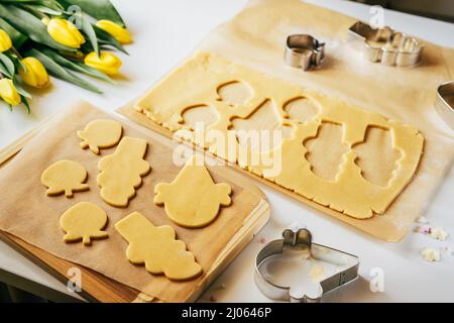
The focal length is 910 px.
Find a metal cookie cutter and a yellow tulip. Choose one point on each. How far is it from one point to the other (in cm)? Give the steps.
Metal cookie cutter: pixel (312, 251), depth ≈ 92.5 cm
Yellow tulip: pixel (65, 32), depth ≈ 111.6 cm
Gap in the image plane ≈ 37.8 cm
Depth gap = 111.6 − 92.5 = 19.1 cm
Distance = √(gap in the image plane² + depth gap²) = √(37.8² + 19.1²) = 42.4 cm
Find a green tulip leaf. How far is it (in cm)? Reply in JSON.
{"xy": [62, 71], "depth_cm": 111.7}
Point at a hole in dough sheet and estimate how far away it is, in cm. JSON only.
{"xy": [261, 128], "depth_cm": 106.5}
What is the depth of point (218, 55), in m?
1.171
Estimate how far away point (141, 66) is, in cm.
116.1
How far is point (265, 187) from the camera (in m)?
0.998
